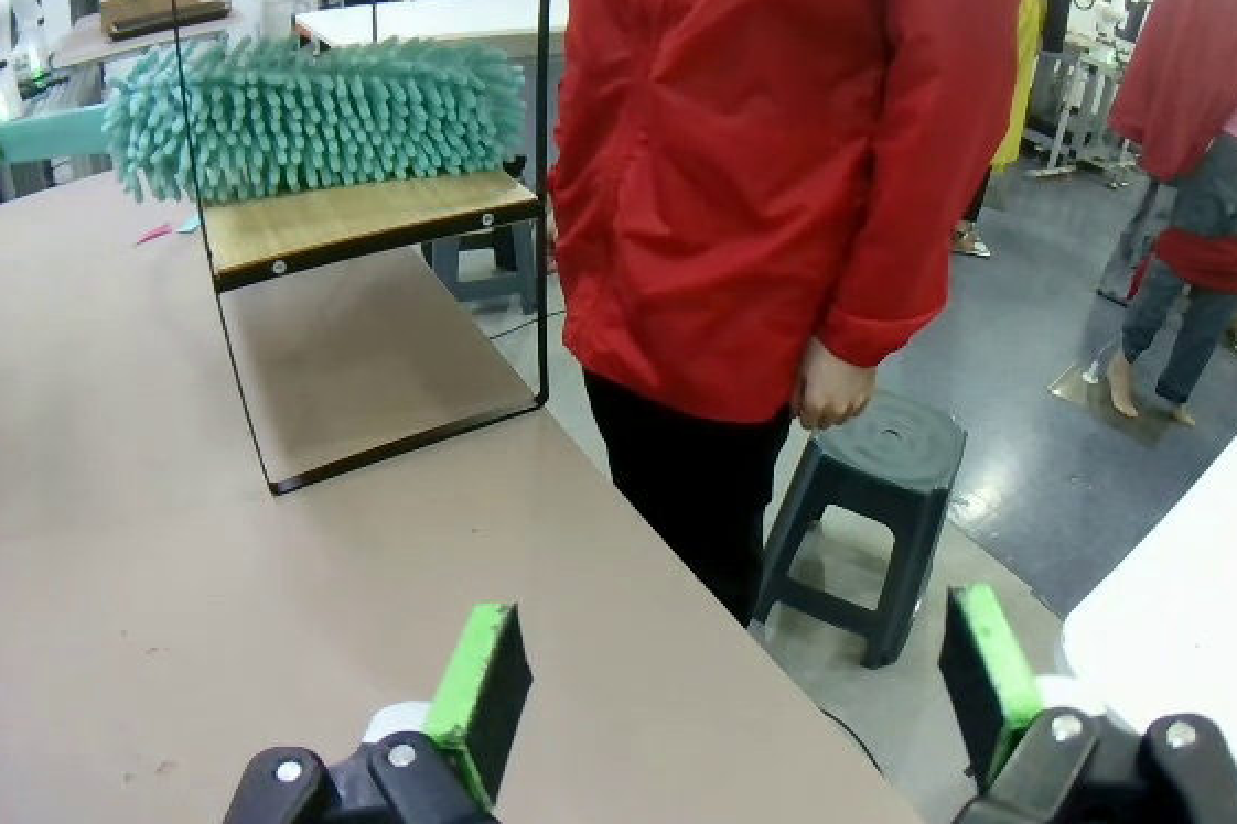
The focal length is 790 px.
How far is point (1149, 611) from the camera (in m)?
0.46
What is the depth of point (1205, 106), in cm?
170.7
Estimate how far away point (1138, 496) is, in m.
1.90
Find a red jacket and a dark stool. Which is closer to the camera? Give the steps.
Red jacket: at (790, 124), depth: about 55.7 cm
Dark stool: at (867, 496), depth: about 126.2 cm
Comparison: 55.7 < 126.2
Answer: red jacket
